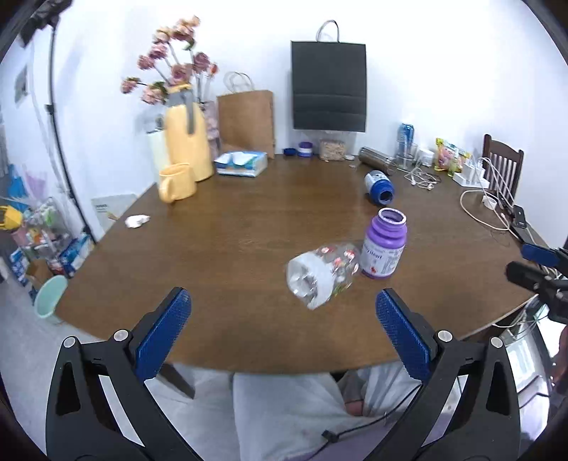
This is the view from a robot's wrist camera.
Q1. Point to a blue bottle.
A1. 380,186

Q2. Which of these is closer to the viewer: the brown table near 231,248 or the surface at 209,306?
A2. the surface at 209,306

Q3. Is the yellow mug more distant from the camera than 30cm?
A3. yes

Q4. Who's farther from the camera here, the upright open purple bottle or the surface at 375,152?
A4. the surface at 375,152

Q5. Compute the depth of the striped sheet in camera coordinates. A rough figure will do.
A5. I'd need a view that shows the striped sheet, and this one doesn't.

